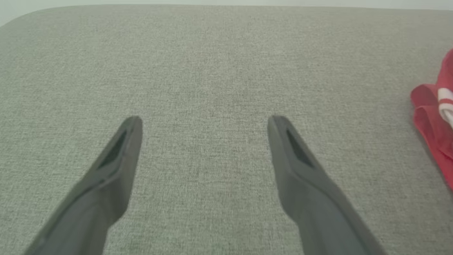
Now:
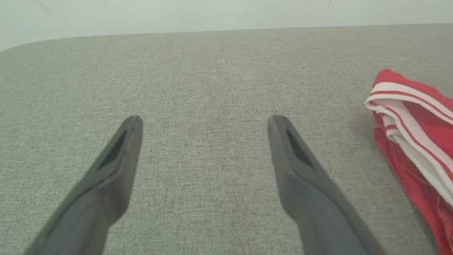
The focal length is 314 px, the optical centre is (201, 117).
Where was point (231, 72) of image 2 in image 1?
[260, 46]
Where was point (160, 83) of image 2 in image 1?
[186, 53]
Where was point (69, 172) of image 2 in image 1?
[91, 135]
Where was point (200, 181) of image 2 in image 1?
[226, 152]
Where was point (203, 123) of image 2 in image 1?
[230, 95]
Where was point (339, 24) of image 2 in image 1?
[369, 7]
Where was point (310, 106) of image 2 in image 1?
[343, 85]
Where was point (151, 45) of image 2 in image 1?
[175, 15]
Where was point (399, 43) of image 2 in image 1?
[437, 28]
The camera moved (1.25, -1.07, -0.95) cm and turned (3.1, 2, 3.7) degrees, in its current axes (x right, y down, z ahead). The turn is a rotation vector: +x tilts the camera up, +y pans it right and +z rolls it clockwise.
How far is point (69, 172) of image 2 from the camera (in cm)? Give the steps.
Same point in image 1: (91, 135)
Lens distortion: small
Without the rotation = (91, 135) rotated by (-3.1, -2, -3.7) degrees = (80, 160)
Parallax in y = 160 − 172 = -12 px
Pixels from centre = 160 − 117 = 43 px
Depth = (focal length × move down − pixels from centre × move ahead) / parallax = (314 × (-1.07) − 43 × (-0.95)) / (-12) = (-335.98 − (-40.85)) / (-12) = -295.13 / (-12) = 24.6 cm
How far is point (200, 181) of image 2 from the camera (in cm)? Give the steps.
Same point in image 1: (226, 152)
Lens distortion: small
Without the rotation = (226, 152) rotated by (-3.1, -2, -3.7) degrees = (218, 168)
Parallax in x = 218 − 200 = 18 px
Pixels from centre = 218 − 201 = 17 px
Depth = (focal length × move right − pixels from centre × move ahead) / parallax = (314 × 1.25 − 17 × (-0.95)) / 18 = (392.5 − (-16.15)) / 18 = 408.65 / 18 = 22.7 cm
